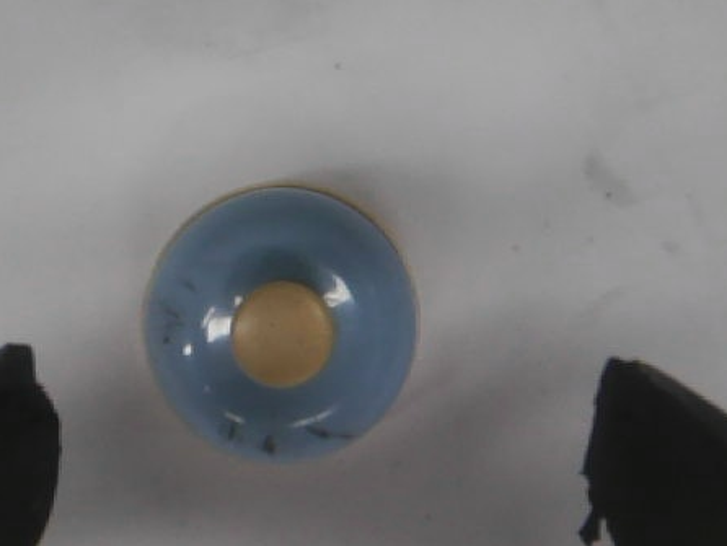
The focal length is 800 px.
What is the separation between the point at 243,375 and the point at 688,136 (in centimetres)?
12.8

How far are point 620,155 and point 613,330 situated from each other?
44mm

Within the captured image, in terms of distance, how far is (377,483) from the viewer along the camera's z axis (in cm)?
19.5

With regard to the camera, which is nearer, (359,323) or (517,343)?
(359,323)

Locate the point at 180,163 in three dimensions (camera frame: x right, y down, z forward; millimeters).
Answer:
(-44, -26, 190)

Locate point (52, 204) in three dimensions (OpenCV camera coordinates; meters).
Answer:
(-0.073, -0.016, 0.186)

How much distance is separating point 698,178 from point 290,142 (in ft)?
0.337

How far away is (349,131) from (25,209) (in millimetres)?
79

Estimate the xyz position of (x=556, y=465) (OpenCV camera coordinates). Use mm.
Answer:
(47, 47, 200)

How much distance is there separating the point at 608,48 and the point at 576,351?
77mm

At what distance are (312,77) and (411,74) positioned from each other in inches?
0.98

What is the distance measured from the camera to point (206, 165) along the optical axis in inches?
7.49

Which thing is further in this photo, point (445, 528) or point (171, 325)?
point (445, 528)

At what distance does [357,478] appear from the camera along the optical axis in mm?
194

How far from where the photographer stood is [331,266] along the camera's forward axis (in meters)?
0.158

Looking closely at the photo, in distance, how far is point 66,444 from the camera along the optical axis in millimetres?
185

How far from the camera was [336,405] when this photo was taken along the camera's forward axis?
0.527 feet

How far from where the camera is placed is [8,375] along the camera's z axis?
0.303 ft

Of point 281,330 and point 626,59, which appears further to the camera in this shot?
point 626,59

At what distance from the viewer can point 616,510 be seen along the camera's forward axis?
0.100m

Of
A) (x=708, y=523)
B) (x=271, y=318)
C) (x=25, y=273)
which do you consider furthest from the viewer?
(x=25, y=273)

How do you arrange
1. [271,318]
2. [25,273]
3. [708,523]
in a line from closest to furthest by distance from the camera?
1. [708,523]
2. [271,318]
3. [25,273]

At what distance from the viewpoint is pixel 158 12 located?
0.190 metres
